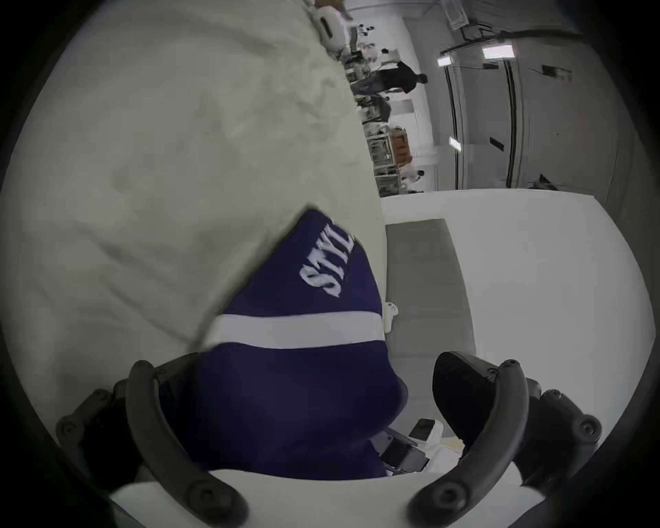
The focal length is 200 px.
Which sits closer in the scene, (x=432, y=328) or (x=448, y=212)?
(x=432, y=328)

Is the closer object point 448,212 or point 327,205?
point 327,205

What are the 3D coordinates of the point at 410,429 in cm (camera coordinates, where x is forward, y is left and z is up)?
(43.9, -25.4, -52.3)

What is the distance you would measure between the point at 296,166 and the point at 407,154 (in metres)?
4.38

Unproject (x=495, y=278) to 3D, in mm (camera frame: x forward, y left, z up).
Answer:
(733, -812, -70)

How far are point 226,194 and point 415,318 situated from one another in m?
0.76

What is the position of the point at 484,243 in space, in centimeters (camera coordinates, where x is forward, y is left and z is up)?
(89.1, -88.3, 12.3)

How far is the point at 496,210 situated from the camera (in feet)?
3.36

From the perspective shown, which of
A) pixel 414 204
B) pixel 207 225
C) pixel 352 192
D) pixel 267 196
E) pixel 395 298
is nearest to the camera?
pixel 207 225

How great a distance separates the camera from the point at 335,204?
0.32 meters

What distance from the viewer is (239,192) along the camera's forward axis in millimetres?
121

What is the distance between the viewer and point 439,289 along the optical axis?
0.74 metres

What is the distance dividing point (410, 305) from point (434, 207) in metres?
0.84

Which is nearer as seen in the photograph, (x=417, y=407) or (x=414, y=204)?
(x=417, y=407)

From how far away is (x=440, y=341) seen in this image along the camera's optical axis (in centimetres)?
61.2

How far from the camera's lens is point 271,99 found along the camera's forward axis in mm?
144

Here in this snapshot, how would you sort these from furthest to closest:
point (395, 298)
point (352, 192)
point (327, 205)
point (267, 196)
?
1. point (395, 298)
2. point (352, 192)
3. point (327, 205)
4. point (267, 196)

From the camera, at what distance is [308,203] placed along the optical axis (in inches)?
8.79

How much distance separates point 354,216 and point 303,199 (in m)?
0.26

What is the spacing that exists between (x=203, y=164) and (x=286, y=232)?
3.86 inches

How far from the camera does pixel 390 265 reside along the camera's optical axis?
2.994 ft

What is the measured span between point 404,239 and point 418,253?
4.97 inches

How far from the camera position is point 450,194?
1274 mm
